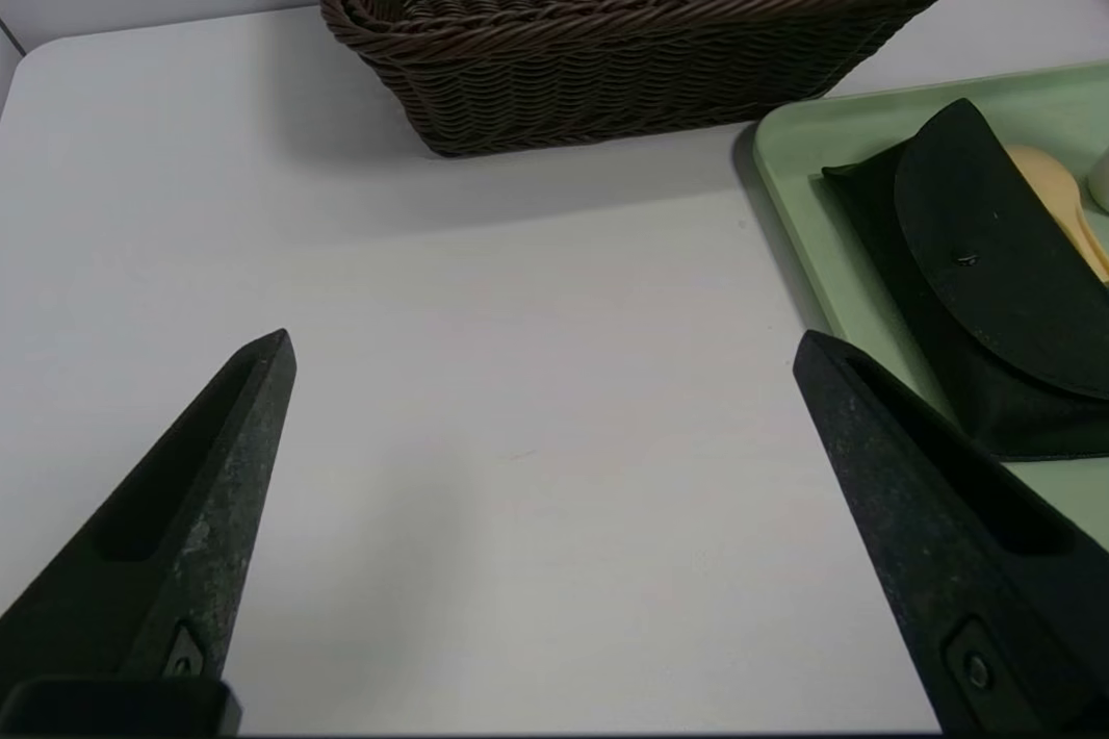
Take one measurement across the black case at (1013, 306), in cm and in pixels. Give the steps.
True span ≈ 15.8 cm
Opposite edges: (916, 132), (1097, 456)
Span in the image = √((1097 - 916)² + (456 - 132)²) = 371 px
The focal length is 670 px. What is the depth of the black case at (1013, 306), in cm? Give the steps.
Distance = focal length × true span / span in the image = 670 × 15.8 / 371 = 28.5 cm
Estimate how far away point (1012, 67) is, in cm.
38.4
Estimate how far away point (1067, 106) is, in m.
0.362
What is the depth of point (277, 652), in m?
0.256
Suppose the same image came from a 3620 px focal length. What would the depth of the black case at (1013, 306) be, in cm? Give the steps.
Distance = focal length × true span / span in the image = 3620 × 15.8 / 371 = 154.2 cm
